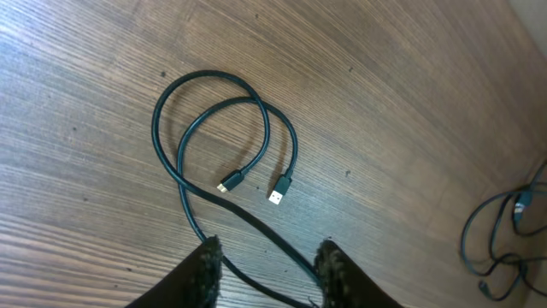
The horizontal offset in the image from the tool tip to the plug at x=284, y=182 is 1.1 centimeters to the right.
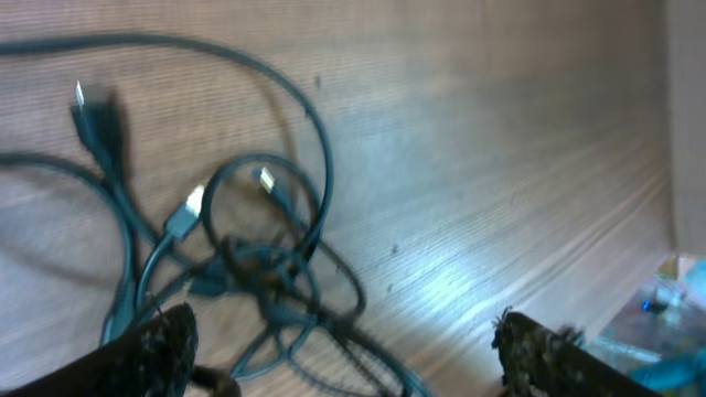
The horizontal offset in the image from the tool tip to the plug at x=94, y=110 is 13.9 centimeters to the left.
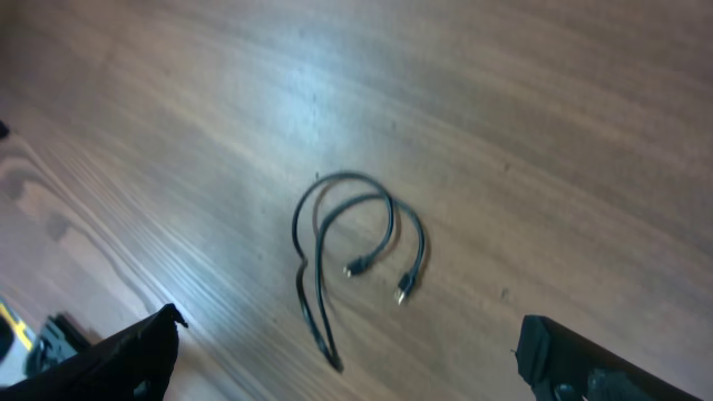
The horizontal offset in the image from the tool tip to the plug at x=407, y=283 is 5.6 centimeters to the right.
